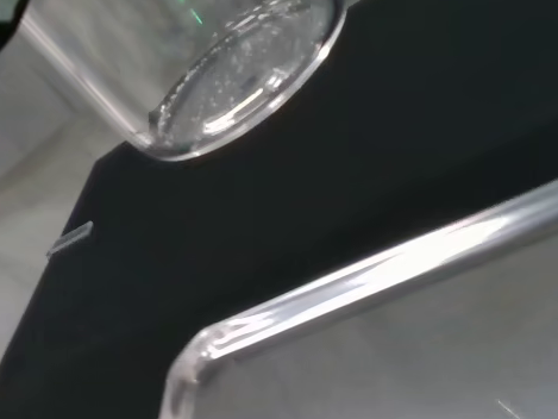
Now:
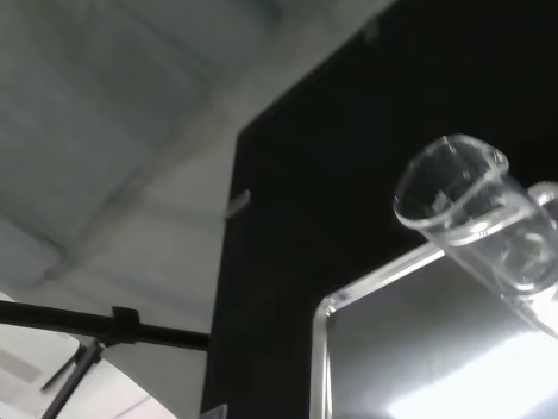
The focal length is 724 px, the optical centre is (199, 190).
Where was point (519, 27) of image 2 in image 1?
[509, 25]
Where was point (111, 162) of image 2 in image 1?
out of view
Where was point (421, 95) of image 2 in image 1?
[356, 107]
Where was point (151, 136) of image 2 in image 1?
out of view
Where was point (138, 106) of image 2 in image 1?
out of view
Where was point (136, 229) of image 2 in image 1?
out of view
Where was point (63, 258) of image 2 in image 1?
out of view
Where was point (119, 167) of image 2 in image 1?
out of view
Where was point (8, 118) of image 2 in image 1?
out of view
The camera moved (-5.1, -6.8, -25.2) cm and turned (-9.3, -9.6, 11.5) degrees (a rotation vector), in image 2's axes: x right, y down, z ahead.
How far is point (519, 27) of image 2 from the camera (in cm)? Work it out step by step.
Same point in image 1: (509, 25)
Lens distortion: small
Corrected for the turn = (509, 25) rotated by (9.3, 9.6, -11.5) degrees = (631, -209)
Parallax in y = -209 - 27 = -236 px
Pixels from centre = -209 - 190 = -399 px
Depth = (focal length * move down - pixels from centre * move ahead) / parallax = (724 * (-6.8) - (-399) * (-25.2)) / (-236) = (-4923.2 - 10054.8) / (-236) = -14978 / (-236) = 63.5 cm
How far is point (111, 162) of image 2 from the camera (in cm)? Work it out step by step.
Same point in image 1: out of view, so can't triangulate
Depth by eye: about 133.0 cm
